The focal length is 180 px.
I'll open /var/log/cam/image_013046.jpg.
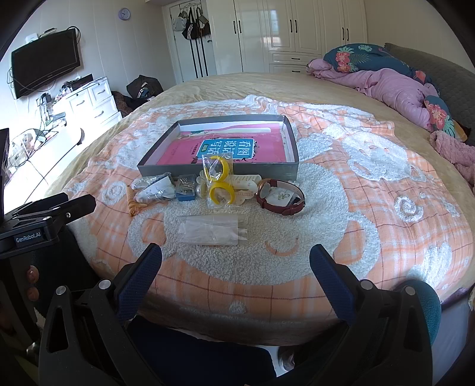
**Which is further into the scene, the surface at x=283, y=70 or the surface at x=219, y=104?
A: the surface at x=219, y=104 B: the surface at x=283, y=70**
B

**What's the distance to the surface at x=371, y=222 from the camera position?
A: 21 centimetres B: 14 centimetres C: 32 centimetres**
A

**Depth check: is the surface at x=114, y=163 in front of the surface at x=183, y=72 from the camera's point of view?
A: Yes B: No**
A

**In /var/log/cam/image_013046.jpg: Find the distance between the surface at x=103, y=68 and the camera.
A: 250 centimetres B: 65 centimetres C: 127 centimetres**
C

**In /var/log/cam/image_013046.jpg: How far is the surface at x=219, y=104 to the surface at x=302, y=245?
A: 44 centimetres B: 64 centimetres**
B

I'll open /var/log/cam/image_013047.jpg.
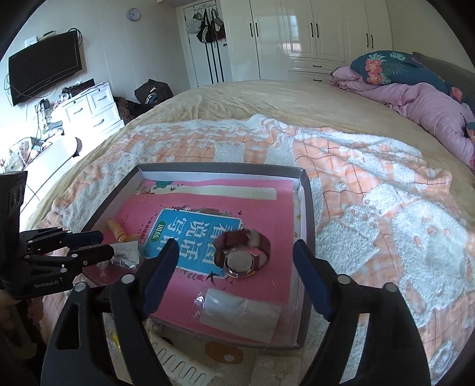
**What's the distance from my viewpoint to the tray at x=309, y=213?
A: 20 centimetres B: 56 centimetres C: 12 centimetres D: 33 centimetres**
A

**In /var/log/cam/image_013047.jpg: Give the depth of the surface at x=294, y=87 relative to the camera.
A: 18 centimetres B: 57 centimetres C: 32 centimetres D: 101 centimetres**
D

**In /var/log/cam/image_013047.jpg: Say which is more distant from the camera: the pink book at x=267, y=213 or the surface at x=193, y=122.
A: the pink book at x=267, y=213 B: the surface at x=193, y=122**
B

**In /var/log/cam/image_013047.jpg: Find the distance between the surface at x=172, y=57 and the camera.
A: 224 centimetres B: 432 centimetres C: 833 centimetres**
A

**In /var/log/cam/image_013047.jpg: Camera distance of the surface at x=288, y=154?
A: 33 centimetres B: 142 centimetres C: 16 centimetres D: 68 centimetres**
A

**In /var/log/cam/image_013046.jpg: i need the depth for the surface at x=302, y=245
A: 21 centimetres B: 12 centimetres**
A

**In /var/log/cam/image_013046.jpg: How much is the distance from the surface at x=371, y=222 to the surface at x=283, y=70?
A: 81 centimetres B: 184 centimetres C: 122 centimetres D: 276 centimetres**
D

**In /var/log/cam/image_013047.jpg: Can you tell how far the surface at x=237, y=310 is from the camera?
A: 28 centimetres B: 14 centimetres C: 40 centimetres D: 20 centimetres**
B

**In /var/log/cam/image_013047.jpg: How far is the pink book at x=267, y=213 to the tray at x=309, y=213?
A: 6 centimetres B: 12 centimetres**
A

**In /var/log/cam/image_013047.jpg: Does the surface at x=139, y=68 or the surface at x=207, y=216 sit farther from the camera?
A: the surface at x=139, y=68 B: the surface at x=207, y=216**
A

